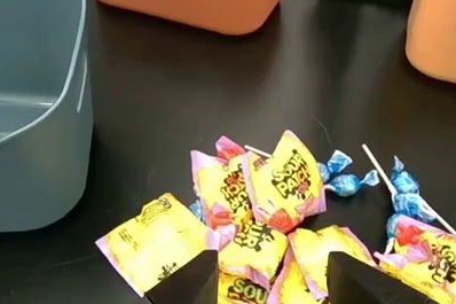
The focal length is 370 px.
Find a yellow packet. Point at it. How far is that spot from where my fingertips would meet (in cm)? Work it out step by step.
Where the fingertips would meet: pixel (273, 270), depth: about 11.0 cm
Yellow packet: pixel (152, 243), depth: about 28.1 cm
Forward = object depth - fingertip depth = 28.1 - 11.0 = 17.1 cm
Right of the fingertips: about -7.5 cm
Down from the fingertips: about 1.0 cm
Total distance = sqrt(forward^2 + right^2 + down^2) = sqrt(17.1^2 + (-7.5)^2 + 1.0^2) = 18.7 cm
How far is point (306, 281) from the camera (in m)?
0.244
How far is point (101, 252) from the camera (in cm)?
28.9
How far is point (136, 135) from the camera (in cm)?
36.4
